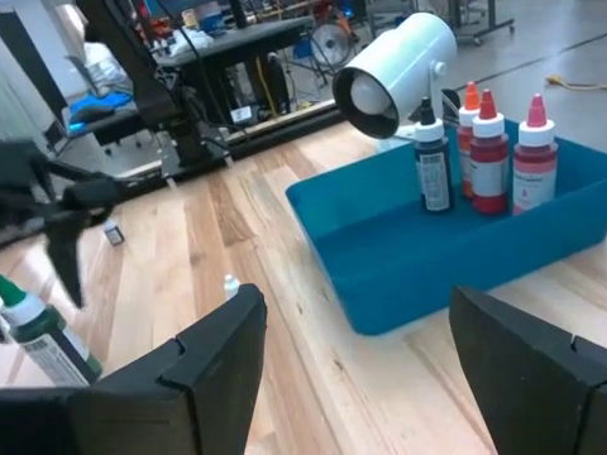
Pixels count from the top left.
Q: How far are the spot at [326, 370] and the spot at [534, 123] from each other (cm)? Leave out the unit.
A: 26.1
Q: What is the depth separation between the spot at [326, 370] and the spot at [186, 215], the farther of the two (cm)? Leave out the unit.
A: 30.7
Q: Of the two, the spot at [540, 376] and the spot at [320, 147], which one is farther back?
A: spot at [320, 147]
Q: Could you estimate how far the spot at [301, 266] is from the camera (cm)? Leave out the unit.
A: 42.6
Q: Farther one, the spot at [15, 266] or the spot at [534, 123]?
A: spot at [15, 266]
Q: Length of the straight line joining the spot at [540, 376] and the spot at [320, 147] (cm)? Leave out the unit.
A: 65.9
